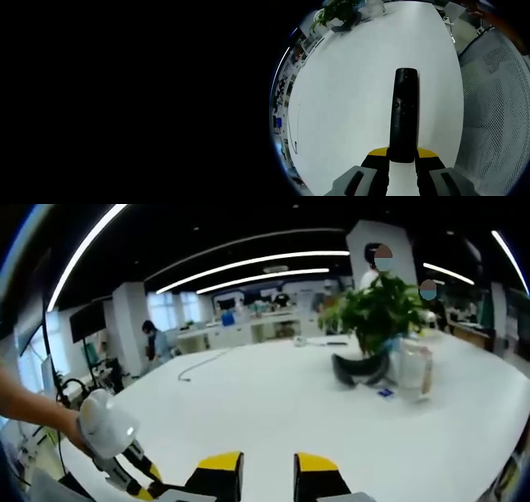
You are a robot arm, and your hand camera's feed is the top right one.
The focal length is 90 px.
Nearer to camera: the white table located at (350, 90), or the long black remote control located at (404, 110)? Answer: Between the white table located at (350, 90) and the long black remote control located at (404, 110), the one more in the foreground is the long black remote control.
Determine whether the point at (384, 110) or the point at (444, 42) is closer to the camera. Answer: The nearer to the camera, of the point at (384, 110) and the point at (444, 42), is the point at (384, 110).
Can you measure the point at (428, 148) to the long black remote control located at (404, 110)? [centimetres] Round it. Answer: The straight-line distance between the point at (428, 148) and the long black remote control located at (404, 110) is 7 centimeters.
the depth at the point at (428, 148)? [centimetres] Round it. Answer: The camera depth at the point at (428, 148) is 12 centimeters.
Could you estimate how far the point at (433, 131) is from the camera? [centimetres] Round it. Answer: Seen from the camera, the point at (433, 131) lies at a depth of 13 centimeters.
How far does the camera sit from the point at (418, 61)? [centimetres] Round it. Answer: The camera is separated from the point at (418, 61) by 16 centimeters.
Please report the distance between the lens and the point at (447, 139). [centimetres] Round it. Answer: From the viewpoint of this photo, the point at (447, 139) is 12 centimeters away.
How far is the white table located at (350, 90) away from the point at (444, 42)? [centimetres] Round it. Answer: Measured in 3D, the distance from the white table located at (350, 90) to the point at (444, 42) is 26 centimeters.
